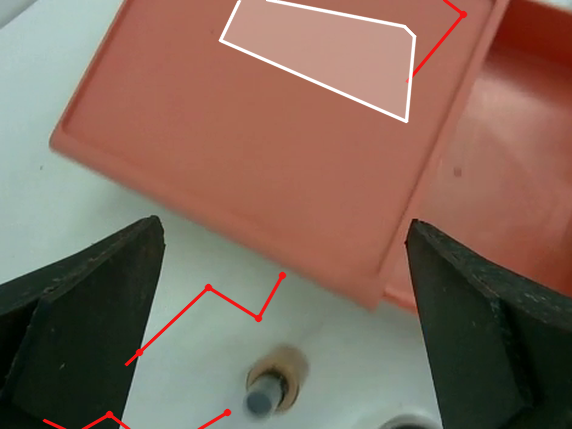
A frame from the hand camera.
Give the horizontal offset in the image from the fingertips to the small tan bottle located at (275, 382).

left by 0.012 m

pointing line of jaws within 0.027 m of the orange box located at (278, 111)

no

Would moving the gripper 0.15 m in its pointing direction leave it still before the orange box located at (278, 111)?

no

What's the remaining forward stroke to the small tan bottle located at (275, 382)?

approximately 0.006 m

